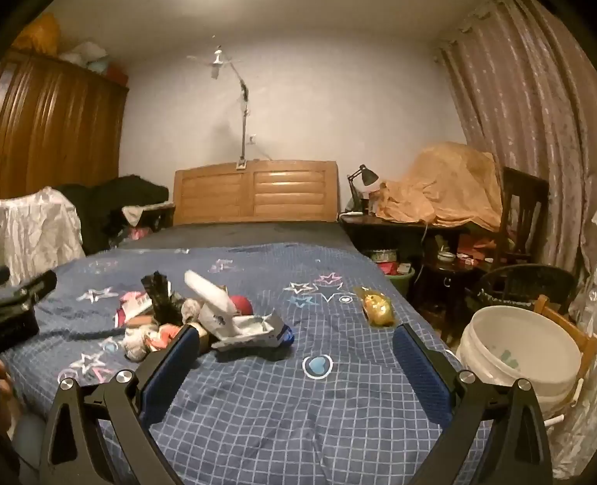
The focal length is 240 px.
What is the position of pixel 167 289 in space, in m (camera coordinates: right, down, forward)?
(-0.209, 0.072, 0.336)

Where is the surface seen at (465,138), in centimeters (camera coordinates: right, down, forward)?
(169.1, -108.8, 181.4)

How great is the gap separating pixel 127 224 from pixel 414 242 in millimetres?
2166

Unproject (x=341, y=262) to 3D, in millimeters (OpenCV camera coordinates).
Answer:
(150, 67, 810)

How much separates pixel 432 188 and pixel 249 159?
1.553 metres

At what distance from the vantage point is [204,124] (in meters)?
1.991

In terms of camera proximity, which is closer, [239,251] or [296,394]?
[296,394]

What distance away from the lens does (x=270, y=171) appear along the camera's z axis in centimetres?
201.7

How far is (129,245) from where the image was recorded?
1.283 meters

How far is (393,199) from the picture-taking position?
5.410 ft

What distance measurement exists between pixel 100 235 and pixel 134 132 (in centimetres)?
136.5

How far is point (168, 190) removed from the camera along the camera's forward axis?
2098mm

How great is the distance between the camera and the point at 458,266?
100.7cm

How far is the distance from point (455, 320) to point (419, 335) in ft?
4.198

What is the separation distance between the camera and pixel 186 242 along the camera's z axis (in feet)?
4.262

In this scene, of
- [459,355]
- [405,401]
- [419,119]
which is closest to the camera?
[405,401]

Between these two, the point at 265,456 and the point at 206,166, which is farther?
the point at 206,166

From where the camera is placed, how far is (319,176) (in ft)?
6.571

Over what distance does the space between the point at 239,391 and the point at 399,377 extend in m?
0.190

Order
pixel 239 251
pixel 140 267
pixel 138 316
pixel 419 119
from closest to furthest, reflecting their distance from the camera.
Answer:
pixel 138 316 < pixel 140 267 < pixel 239 251 < pixel 419 119

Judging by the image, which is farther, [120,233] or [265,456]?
[120,233]

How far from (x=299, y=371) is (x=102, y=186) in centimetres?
235.8

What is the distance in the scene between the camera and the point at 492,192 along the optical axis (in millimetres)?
1165
